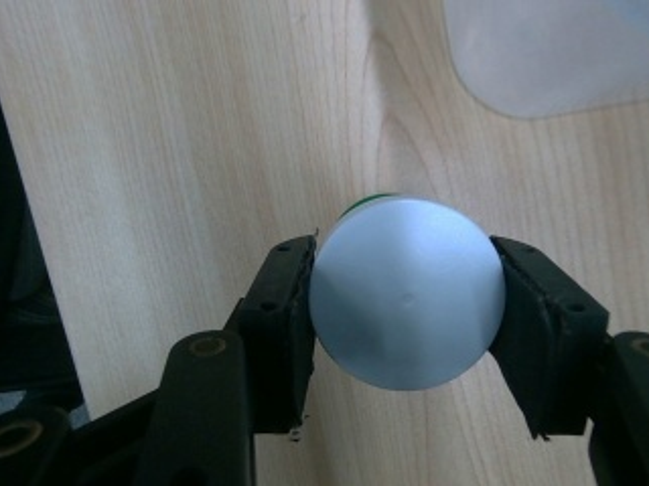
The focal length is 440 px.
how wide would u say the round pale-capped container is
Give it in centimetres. 3.9
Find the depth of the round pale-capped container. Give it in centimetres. 8.7
